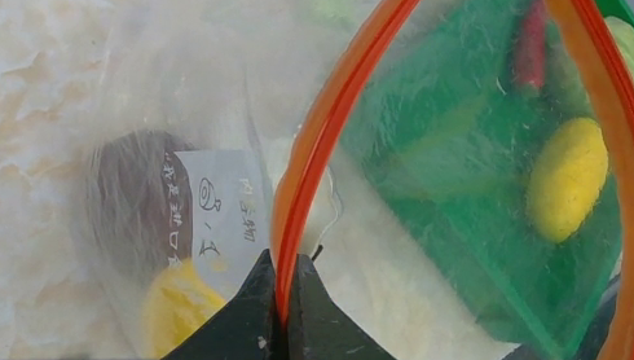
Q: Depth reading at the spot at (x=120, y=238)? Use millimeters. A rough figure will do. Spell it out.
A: three hundred eighteen millimetres
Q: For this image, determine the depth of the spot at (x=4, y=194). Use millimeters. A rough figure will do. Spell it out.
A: two hundred ninety-four millimetres
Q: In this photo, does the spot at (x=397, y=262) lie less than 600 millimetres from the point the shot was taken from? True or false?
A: true
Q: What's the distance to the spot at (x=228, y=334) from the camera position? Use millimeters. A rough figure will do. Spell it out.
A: eighty-nine millimetres
